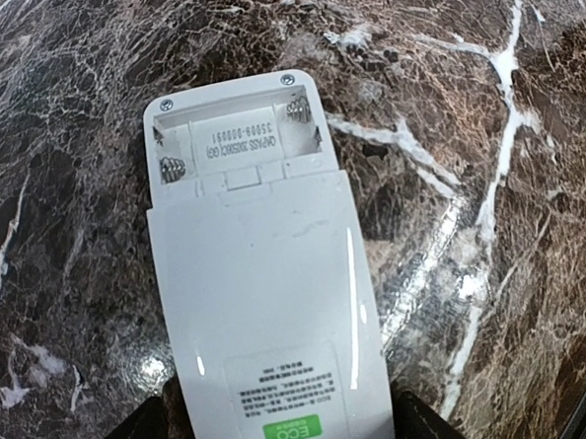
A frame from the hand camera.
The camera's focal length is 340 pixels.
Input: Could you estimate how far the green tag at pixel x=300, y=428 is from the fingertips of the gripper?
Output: About 0.6 inches.
